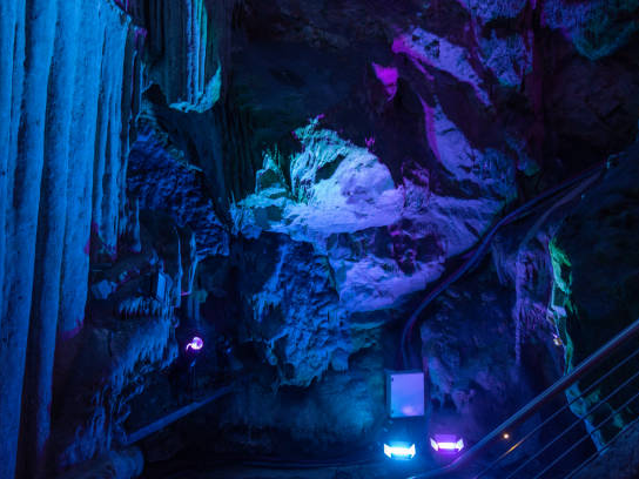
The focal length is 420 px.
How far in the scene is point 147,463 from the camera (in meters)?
6.75

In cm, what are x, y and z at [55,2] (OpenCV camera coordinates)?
(-125, -112, 194)

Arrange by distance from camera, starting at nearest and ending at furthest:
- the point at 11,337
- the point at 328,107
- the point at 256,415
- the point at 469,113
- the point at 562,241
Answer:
the point at 11,337 < the point at 562,241 < the point at 328,107 < the point at 469,113 < the point at 256,415

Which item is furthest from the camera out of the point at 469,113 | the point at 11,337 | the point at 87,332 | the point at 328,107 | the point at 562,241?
the point at 469,113

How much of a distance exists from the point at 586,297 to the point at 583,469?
1997 mm

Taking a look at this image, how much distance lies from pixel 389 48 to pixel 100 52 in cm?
422

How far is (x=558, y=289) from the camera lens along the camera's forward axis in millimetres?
4111

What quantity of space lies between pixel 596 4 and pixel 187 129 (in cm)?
579

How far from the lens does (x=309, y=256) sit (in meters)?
7.41

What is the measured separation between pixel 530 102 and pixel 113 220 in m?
6.02

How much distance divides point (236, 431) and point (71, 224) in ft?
21.0

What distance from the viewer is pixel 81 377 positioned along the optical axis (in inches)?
89.3

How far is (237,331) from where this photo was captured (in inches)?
297

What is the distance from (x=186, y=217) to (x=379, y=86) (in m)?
3.62

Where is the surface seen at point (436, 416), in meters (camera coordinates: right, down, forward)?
(1.93, 2.92, 6.91)

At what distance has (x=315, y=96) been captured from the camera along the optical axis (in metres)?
4.96

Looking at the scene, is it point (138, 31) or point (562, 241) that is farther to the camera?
point (562, 241)

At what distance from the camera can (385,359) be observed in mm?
7957

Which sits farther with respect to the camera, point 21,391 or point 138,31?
point 138,31

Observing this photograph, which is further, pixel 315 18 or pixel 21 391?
pixel 315 18

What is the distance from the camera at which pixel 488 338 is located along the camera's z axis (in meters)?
6.52

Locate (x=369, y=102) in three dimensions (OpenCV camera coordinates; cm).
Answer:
(64, -176, 538)

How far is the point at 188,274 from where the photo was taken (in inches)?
177
